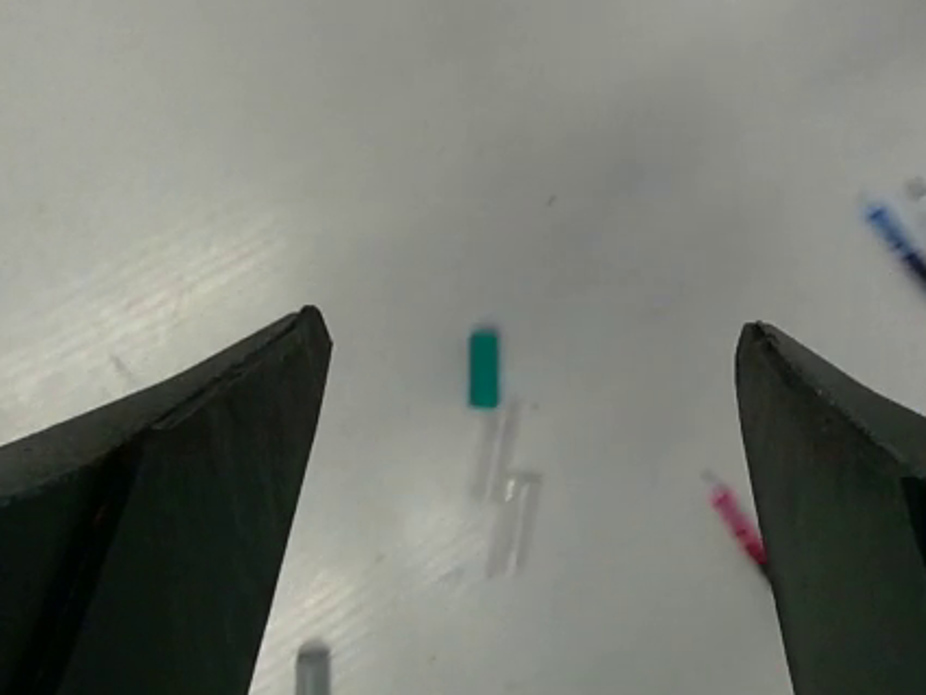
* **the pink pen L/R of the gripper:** Right
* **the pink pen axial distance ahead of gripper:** 7.1 cm
